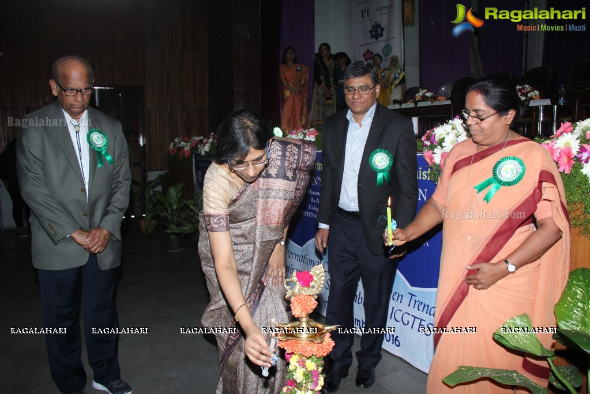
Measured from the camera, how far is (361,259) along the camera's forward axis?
105 inches

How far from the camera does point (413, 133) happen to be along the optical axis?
2.61m

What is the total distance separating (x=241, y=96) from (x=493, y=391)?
6987 millimetres

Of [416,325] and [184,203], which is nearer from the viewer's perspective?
[416,325]

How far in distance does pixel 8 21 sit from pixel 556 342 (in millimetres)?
9329

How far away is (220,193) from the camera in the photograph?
180 cm

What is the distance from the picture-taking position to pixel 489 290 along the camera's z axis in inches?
73.4

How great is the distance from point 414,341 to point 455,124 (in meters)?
1.40

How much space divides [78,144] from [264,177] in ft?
3.97

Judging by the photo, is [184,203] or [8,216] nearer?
[184,203]

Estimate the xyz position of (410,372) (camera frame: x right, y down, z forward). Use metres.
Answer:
(0.74, 1.11, 2.86)

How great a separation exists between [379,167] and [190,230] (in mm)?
3729

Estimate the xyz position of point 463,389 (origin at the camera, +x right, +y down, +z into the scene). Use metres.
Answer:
(0.72, 0.82, 1.92)

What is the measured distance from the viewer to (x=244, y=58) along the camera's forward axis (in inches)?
315

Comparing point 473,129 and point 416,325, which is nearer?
point 473,129

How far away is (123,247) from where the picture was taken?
20.5ft

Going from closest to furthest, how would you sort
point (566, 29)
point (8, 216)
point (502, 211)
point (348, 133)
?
point (502, 211)
point (348, 133)
point (8, 216)
point (566, 29)

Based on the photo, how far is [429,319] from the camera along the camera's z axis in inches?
110

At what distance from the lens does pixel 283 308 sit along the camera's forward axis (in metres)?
2.07

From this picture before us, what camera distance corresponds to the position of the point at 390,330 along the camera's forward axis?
307cm

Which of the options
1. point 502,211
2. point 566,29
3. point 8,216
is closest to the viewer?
point 502,211

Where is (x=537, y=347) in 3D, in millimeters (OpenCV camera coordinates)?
(797, 494, 1484)

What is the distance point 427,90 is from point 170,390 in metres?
6.10
